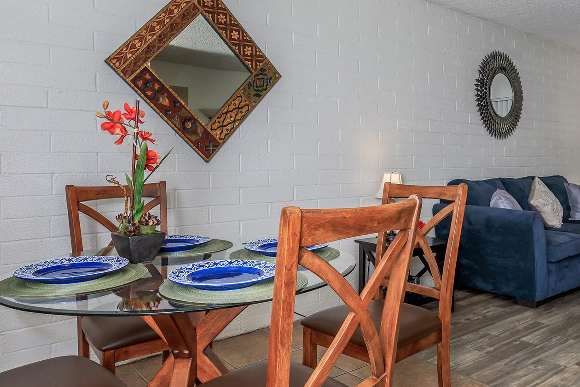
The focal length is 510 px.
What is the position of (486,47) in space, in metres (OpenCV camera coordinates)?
(1.96, -1.46, 4.86)

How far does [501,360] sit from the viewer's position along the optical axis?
274 centimetres

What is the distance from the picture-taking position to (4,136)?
246 centimetres

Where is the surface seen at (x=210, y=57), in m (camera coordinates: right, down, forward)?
(-0.47, -0.82, 3.04)

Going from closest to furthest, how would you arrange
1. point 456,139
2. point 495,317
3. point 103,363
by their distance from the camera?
point 103,363, point 495,317, point 456,139

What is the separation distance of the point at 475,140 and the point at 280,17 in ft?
8.06

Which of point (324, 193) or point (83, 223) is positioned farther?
point (324, 193)

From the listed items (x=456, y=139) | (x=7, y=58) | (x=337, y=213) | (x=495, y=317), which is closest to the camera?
(x=337, y=213)

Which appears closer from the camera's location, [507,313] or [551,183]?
[507,313]

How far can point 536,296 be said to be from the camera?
3582 mm

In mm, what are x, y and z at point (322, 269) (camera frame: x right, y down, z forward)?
(73, 161, 1100)

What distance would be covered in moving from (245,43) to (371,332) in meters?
2.35

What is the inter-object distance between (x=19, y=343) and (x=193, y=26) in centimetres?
187

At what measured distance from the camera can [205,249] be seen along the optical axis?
6.83 feet

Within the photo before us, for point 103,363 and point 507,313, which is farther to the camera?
point 507,313

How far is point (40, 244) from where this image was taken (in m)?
2.57

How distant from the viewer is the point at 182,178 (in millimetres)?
3000

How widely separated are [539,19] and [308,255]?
185 inches

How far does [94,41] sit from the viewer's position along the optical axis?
2.68m

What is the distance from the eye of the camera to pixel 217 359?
1.84 meters

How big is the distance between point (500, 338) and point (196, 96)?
2327 mm

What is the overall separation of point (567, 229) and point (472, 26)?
2.07 metres

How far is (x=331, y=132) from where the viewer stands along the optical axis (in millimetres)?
3668
